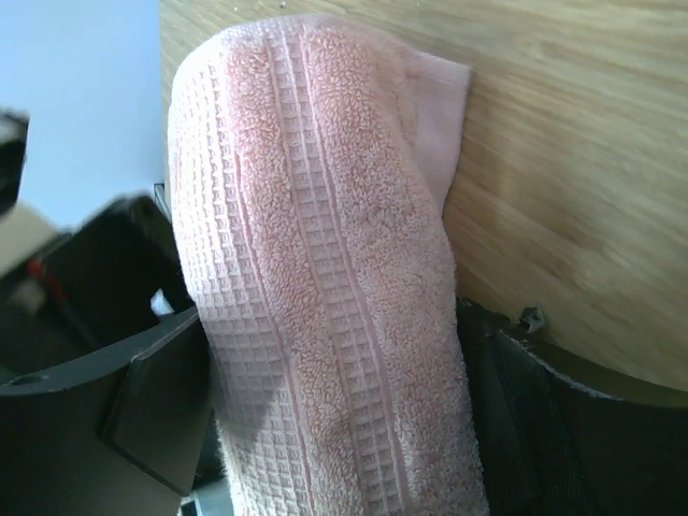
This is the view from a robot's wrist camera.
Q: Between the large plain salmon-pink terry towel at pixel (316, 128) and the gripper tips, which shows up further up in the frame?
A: The large plain salmon-pink terry towel at pixel (316, 128).
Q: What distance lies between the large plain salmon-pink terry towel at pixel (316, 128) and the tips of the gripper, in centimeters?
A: Roughly 6.5 centimeters.
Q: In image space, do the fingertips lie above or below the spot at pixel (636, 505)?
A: Above.
